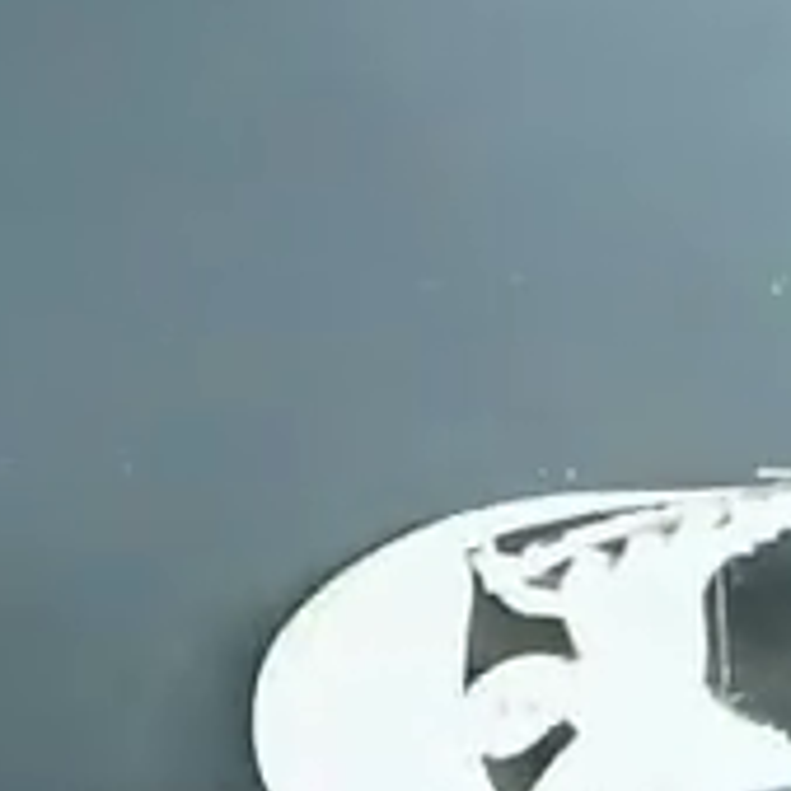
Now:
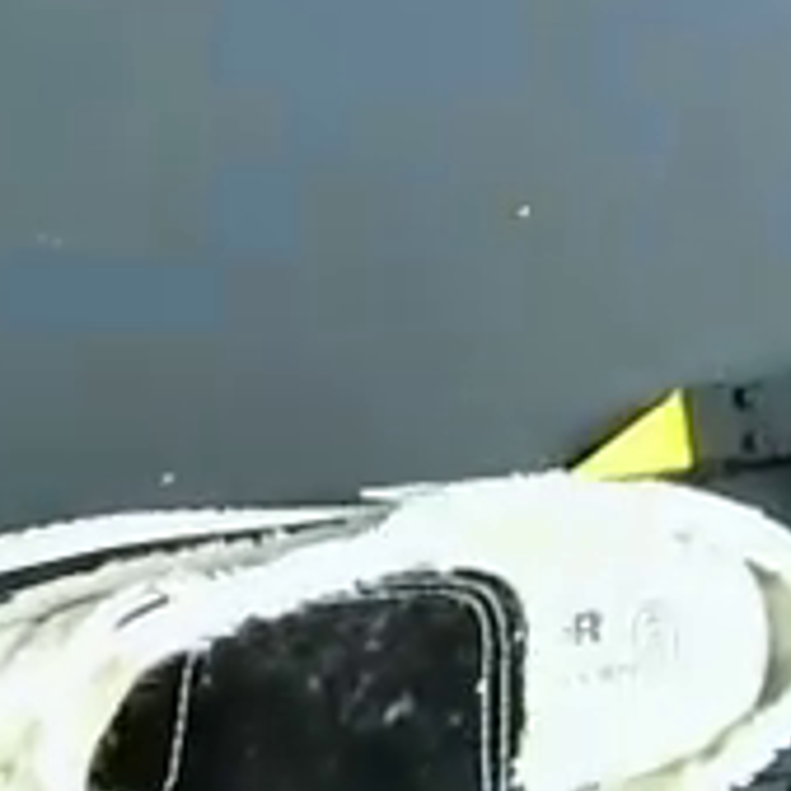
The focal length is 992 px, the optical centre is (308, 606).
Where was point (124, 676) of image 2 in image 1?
[707, 566]
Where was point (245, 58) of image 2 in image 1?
[579, 160]
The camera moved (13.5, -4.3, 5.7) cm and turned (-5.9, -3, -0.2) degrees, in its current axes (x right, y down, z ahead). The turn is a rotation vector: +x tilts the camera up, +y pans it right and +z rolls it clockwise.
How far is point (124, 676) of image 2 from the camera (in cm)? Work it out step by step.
In image 1: (707, 566)
Lens distortion: too large to triangulate
Depth ≈ 15.7 cm
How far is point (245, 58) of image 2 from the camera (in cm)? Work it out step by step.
In image 1: (579, 160)
Lens distortion: too large to triangulate
Depth ≈ 24.9 cm
